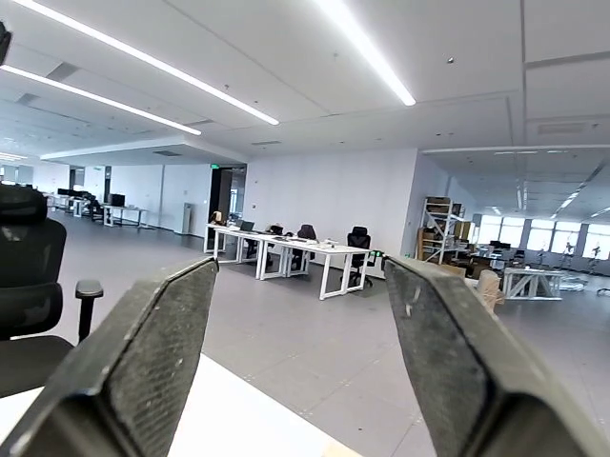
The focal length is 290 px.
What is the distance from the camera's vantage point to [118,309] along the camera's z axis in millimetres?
64

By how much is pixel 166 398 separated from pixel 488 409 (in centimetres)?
7.2

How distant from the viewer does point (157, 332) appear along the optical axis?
67 millimetres

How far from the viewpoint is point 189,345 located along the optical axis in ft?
0.27

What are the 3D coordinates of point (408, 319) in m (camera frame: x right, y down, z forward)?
(0.031, 0.021, 0.083)

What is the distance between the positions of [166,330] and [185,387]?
23 mm

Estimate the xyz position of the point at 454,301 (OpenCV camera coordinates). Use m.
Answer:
(0.034, 0.012, 0.064)

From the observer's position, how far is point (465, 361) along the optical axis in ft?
0.20

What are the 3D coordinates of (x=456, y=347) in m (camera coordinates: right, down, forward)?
(0.034, 0.022, 0.064)

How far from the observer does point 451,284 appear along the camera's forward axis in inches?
2.60

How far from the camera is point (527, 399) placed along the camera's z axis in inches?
2.16

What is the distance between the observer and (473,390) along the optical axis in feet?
0.20

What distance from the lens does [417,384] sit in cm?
8.3

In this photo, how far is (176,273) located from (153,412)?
0.03m

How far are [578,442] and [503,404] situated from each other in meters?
0.01

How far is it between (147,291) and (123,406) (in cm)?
2.4

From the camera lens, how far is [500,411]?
57mm
